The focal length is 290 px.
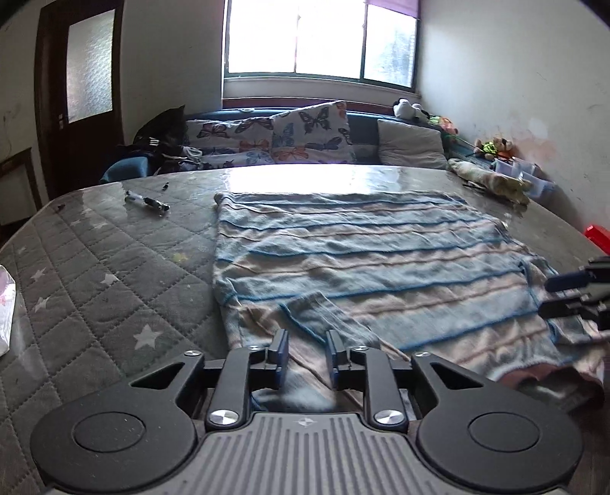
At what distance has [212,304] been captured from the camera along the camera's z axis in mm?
220

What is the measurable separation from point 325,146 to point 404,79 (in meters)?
1.812

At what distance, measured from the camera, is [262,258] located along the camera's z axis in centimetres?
26.8

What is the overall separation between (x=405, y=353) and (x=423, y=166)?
82.66 inches

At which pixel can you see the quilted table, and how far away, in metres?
[95,286], 0.223 metres

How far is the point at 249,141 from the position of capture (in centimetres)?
171.8

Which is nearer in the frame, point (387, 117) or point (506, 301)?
point (506, 301)

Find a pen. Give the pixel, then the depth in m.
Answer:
(147,202), 0.377 m

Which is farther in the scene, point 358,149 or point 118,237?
point 358,149

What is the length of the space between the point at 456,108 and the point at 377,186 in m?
2.545

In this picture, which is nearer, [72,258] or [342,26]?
[72,258]

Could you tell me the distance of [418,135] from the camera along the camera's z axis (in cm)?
197.4

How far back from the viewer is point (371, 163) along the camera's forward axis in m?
2.048

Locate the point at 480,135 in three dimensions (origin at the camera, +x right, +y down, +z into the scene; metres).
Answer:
(1.533, -1.169, 1.964)

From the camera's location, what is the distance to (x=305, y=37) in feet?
7.063

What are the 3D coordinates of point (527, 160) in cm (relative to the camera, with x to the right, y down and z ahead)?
(167.0, -81.4, 153.8)

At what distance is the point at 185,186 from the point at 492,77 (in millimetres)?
2598

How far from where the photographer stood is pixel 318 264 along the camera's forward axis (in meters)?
0.271

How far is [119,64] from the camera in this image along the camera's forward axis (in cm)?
131.5
